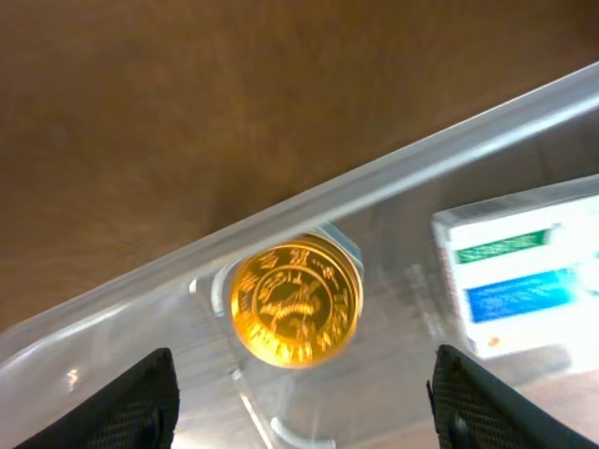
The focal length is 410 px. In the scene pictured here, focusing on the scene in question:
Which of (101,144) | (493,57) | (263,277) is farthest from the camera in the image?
(101,144)

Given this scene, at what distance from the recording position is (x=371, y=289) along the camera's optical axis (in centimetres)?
17.7

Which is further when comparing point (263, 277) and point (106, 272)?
point (106, 272)

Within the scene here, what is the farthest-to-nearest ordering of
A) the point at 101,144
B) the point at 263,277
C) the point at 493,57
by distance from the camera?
the point at 101,144 > the point at 493,57 > the point at 263,277

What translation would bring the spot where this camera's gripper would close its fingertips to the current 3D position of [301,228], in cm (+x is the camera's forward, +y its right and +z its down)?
(8.0, 0.0, -3.2)

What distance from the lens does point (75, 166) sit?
18.1 cm

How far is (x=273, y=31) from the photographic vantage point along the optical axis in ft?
0.541

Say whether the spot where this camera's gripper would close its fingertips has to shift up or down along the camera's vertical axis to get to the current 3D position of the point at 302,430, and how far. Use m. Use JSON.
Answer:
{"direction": "down", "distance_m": 0.063}

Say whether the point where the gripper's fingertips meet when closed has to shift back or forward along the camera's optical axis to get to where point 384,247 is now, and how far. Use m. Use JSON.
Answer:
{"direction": "forward", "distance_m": 0.078}

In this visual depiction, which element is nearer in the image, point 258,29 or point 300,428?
point 258,29

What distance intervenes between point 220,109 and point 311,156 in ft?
0.142

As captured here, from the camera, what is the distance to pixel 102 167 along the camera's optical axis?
18.0 centimetres

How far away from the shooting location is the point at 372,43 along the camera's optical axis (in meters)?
0.162

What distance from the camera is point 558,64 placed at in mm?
156

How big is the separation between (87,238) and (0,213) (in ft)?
0.141

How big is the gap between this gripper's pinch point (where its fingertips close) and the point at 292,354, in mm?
28

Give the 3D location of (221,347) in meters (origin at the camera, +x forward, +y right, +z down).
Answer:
(0.187, -0.036, 0.057)

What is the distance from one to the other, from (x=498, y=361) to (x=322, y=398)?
0.081 m

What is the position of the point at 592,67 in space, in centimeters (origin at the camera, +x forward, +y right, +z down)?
(15.5, 11.5, -6.2)

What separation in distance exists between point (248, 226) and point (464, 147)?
3.78 inches

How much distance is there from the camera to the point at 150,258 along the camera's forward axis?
0.184 meters

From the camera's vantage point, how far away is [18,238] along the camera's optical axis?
0.189 metres

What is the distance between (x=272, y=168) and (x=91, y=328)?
11.4cm

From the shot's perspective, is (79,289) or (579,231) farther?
(79,289)

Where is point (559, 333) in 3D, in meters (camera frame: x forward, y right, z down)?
(0.142, 0.094, 0.039)

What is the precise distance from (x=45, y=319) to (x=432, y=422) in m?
0.188

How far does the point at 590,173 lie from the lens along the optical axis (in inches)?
6.34
